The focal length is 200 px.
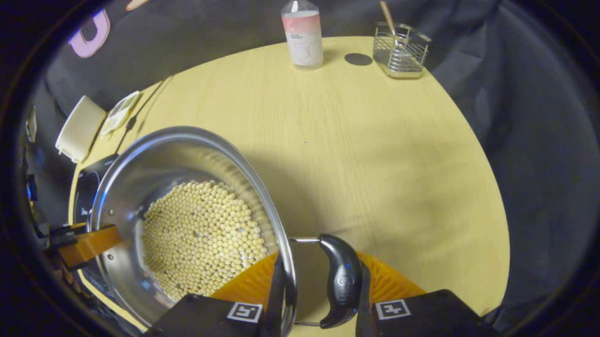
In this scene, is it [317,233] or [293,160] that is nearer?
[317,233]

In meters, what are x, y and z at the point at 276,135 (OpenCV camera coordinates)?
(-0.031, -0.049, 0.258)

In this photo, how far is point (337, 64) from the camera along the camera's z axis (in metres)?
0.32

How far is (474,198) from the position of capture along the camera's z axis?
18.0cm

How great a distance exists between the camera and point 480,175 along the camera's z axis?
0.19 metres

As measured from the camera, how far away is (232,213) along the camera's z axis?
7.73 inches

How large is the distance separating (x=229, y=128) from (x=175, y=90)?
0.26 meters

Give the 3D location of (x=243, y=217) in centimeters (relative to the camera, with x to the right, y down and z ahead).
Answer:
(-5.9, 5.7, 19.2)

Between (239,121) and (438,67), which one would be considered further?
(438,67)

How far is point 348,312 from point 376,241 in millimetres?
111

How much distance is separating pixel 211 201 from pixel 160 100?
36.7cm

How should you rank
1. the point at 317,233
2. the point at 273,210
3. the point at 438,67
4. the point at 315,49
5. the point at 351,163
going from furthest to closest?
the point at 438,67 → the point at 315,49 → the point at 351,163 → the point at 317,233 → the point at 273,210

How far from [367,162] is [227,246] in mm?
192

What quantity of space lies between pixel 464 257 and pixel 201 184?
337mm

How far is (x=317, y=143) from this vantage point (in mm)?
245

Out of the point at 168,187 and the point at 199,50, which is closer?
the point at 168,187

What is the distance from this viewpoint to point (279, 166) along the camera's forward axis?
0.778ft

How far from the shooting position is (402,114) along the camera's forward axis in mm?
250

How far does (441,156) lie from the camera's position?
0.21 metres

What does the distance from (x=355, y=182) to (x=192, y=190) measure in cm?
19.6

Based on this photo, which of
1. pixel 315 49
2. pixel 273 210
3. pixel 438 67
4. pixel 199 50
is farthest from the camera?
pixel 438 67

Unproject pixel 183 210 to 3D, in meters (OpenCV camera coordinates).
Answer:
(-0.146, 0.058, 0.207)

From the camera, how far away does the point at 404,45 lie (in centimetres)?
22.1
